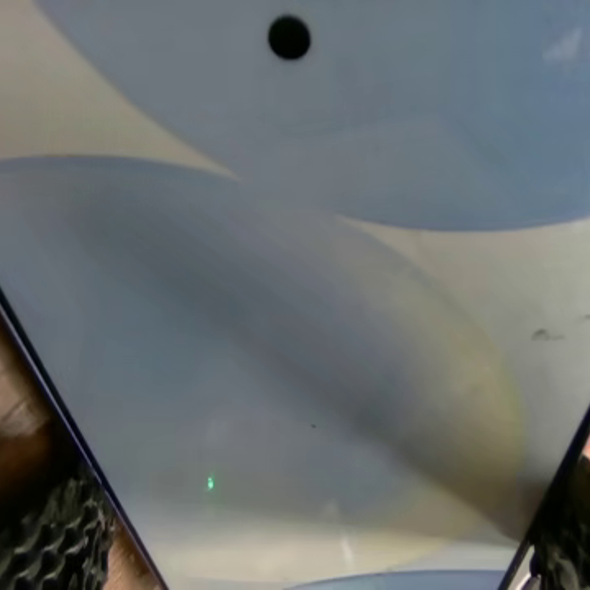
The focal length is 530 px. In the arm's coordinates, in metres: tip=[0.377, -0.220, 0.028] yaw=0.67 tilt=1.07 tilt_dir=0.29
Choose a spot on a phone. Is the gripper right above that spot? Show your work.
Phone: pixel (323, 215)
Spot straight below the gripper: (328, 484)
Error right in the image ≈ 0.001 m
Error up in the image ≈ 0.058 m
Image right, in the arm's axes = (cos(yaw), sin(yaw)) = (cos(0.67), sin(0.67)) = (0.784, 0.621)
Image up, in the arm's axes = (-sin(yaw), cos(yaw)) = (-0.621, 0.784)
Move = error right × image right + error up × image up = 0.001 × (0.784, 0.621) + 0.058 × (-0.621, 0.784) = (-0.035, 0.046) m
New position = tip + move = (0.377, -0.220) + (-0.035, 0.046) = (0.342, -0.174) m
Length of the move = √((-0.035)² + 0.046²) = 0.058 m
Lined up (within 0.02 m)? 0.058 ≥ 0.02, so no
